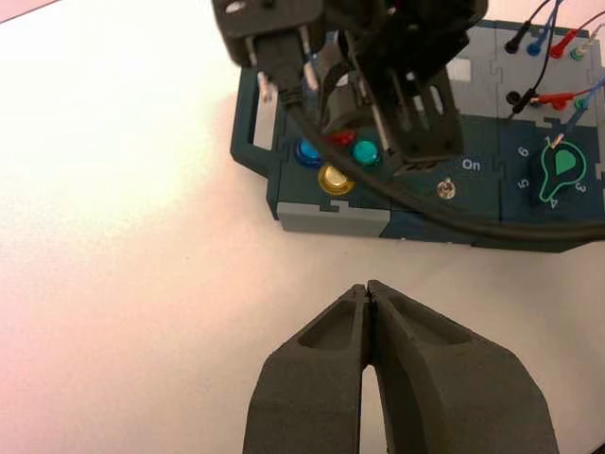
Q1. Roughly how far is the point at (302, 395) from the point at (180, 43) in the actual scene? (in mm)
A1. 510 mm

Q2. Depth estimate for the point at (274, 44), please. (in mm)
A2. 175 mm

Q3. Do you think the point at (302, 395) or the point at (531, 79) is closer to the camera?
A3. The point at (302, 395)

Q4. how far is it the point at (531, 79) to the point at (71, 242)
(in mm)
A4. 492 mm

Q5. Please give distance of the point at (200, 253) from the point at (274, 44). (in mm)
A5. 298 mm

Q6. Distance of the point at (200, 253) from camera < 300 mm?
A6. No

